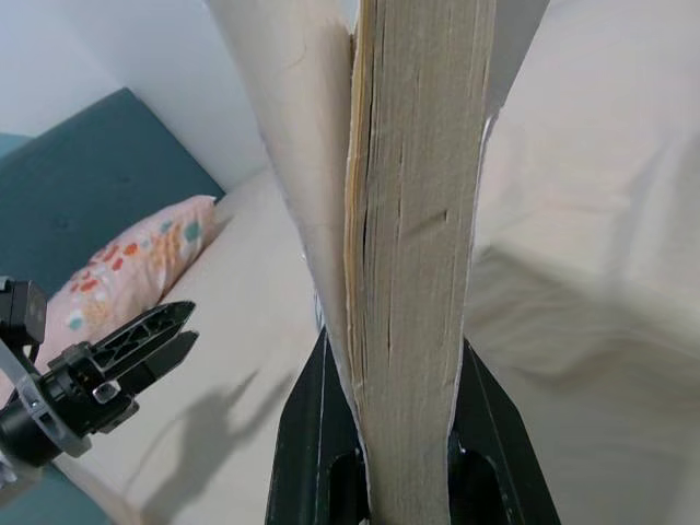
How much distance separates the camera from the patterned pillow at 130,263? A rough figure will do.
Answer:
The estimated depth of the patterned pillow at 130,263 from the camera is 907 millimetres.
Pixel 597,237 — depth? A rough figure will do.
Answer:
The depth of pixel 597,237 is 290 millimetres.
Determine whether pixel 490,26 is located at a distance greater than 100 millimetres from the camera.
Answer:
no
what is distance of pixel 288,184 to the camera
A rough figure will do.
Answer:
Along the camera's viewing axis, pixel 288,184 is 67 millimetres out.
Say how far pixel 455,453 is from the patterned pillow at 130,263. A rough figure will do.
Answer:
The patterned pillow at 130,263 lies at a distance from pixel 455,453 of about 964 millimetres.
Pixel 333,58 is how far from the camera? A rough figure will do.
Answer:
The estimated depth of pixel 333,58 from the camera is 64 millimetres.
